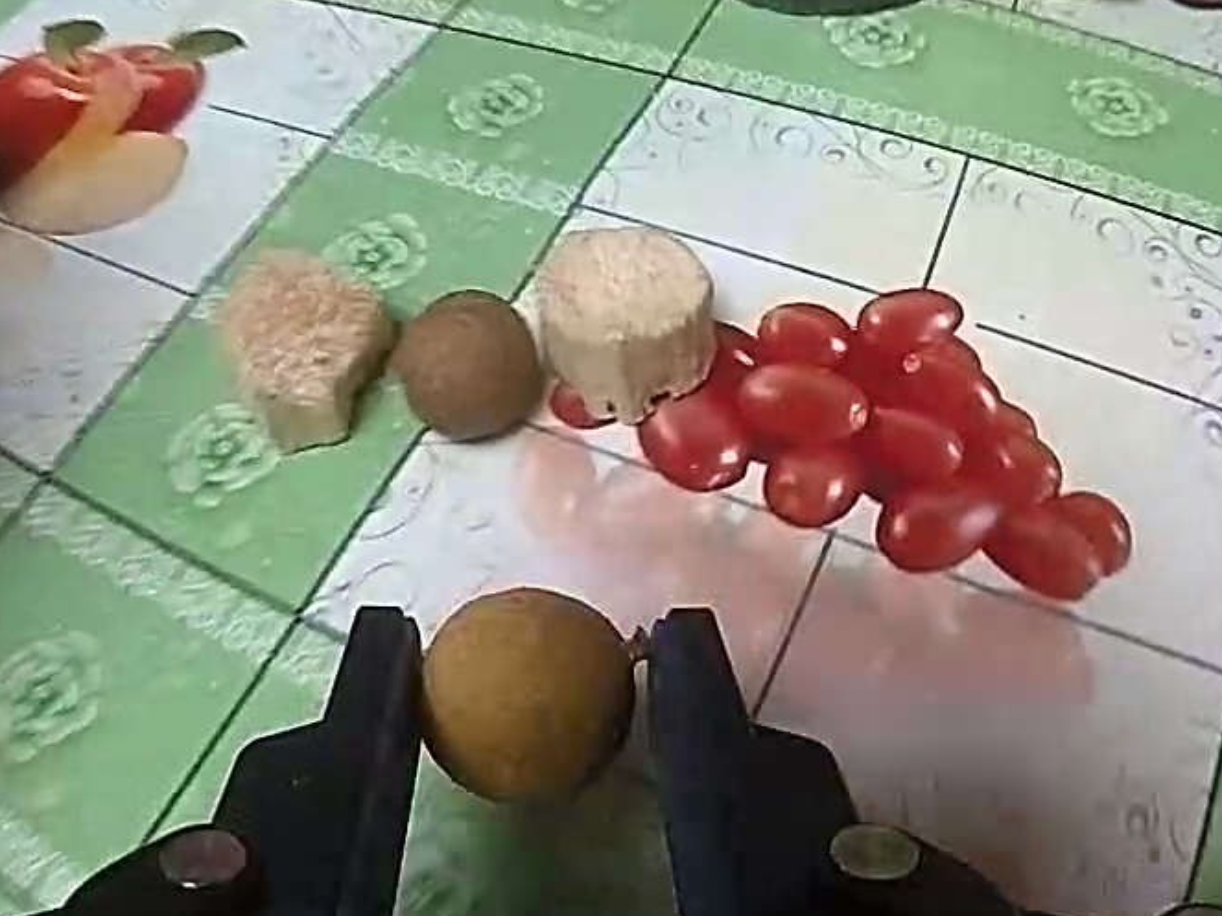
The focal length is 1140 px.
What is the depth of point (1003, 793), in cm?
13.7
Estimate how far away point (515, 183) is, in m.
0.225
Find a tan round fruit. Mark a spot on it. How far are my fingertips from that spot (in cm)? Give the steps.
Where the fingertips would meet: at (535, 663), depth ≈ 12.9 cm
Tan round fruit: at (531, 692), depth ≈ 10.8 cm
Forward = object depth - fingertip depth = 10.8 - 12.9 = -2.1 cm
Right of the fingertips ≈ -0.1 cm
Down from the fingertips ≈ -0.3 cm
Straight-line distance = √(forward² + right² + down²) = √((-2.1)² + (-0.1)² + (-0.3)²) = 2.1 cm
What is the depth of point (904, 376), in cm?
18.4
